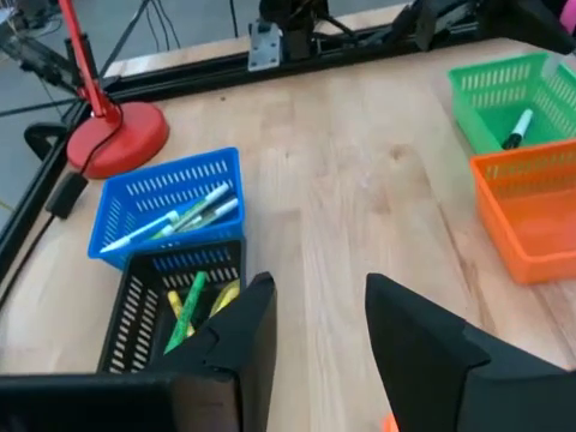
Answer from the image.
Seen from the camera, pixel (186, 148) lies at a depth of 538 mm.
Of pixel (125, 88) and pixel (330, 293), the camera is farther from pixel (125, 88).
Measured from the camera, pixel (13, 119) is 2493 mm away.
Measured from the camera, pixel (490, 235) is 353 mm away.
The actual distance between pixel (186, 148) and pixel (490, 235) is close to 389 mm.
